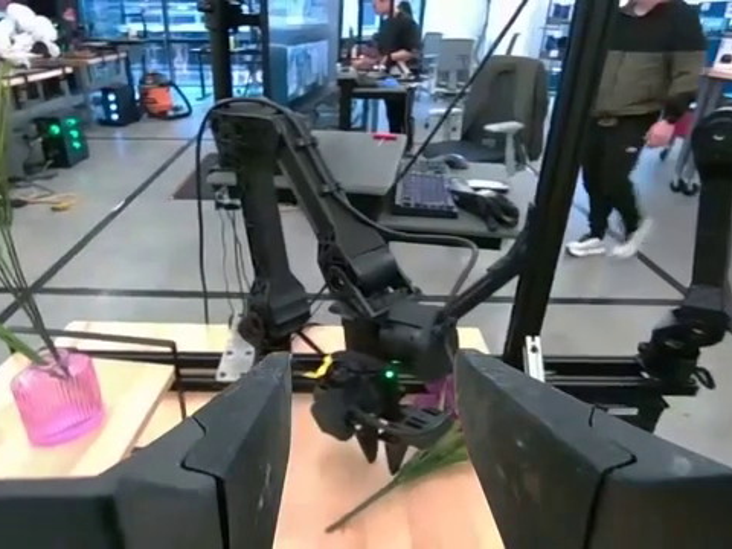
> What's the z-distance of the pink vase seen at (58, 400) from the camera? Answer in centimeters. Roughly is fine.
42 centimeters
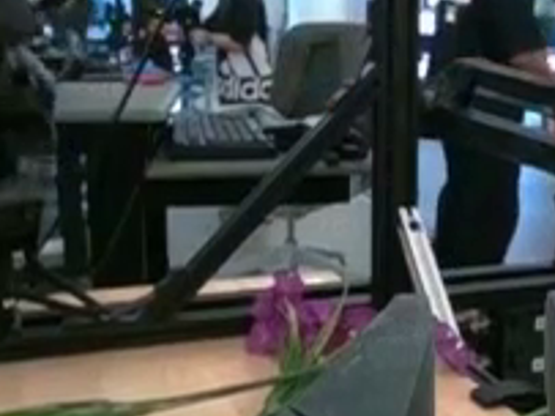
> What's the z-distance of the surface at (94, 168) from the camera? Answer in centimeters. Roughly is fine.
131 centimeters
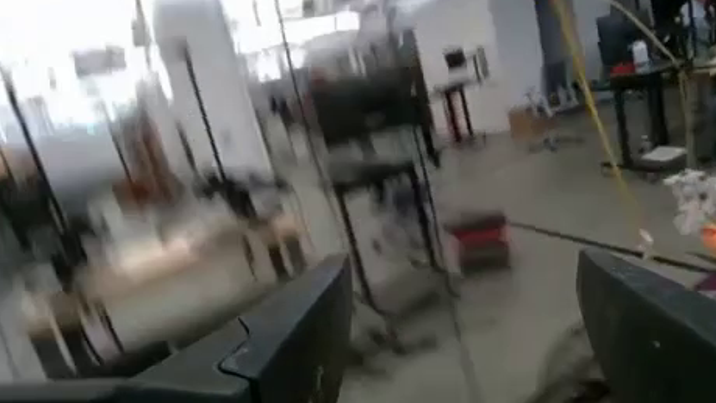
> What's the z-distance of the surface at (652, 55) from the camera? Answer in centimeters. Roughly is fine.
405 centimeters
